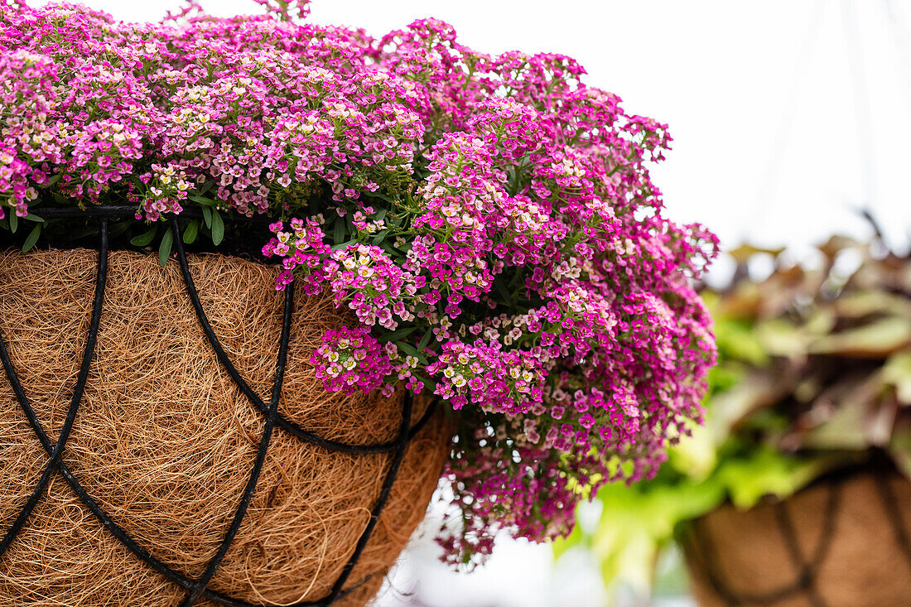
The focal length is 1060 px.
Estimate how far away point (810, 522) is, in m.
0.685
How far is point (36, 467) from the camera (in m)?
0.395
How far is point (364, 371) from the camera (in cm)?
41.4
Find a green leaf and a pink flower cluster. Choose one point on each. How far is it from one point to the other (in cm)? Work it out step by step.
Green leaf: at (766, 476), depth ≈ 70.4 cm
Pink flower cluster: at (351, 361), depth ≈ 40.7 cm
Offset across the image ≈ 26.4 cm
Depth offset = 70.4 - 40.7 = 29.7 cm
Distance = √(offset across the image² + depth offset²) = √(26.4² + 29.7²) = 39.7 cm
